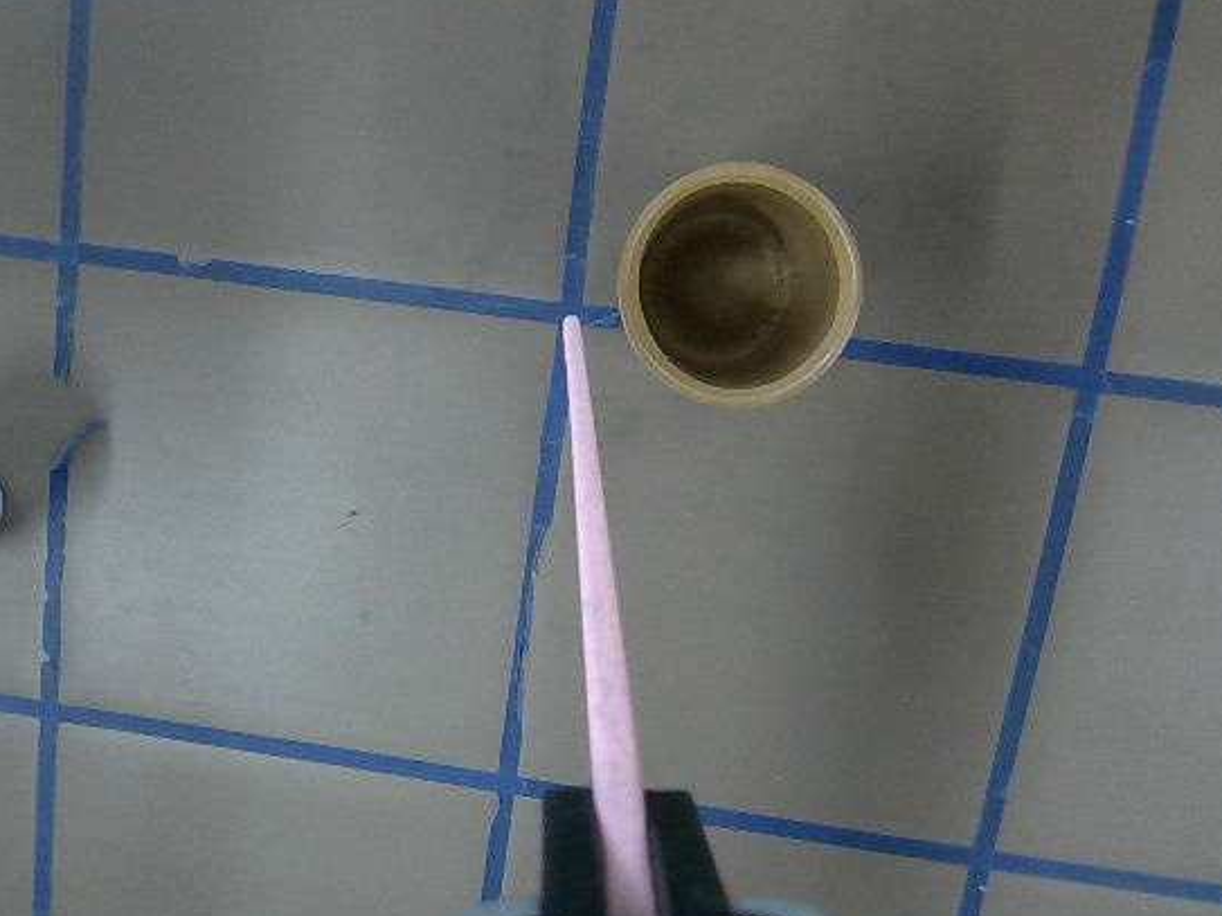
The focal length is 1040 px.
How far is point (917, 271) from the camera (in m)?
0.470
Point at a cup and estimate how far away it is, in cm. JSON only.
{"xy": [739, 262], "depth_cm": 46.4}
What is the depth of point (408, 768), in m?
0.538
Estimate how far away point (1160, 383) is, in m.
0.468
